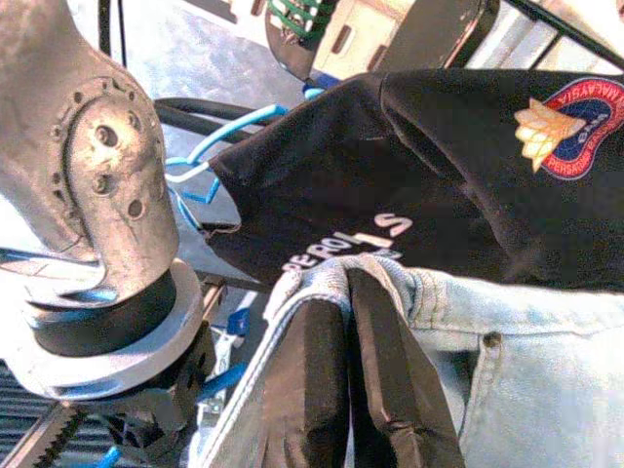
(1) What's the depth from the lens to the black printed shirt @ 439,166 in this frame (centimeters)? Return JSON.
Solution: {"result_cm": 30.9}
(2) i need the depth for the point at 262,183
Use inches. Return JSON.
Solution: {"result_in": 13.9}
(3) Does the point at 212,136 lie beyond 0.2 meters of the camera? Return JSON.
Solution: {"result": true}
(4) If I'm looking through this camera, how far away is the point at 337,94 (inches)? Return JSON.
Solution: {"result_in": 10.8}
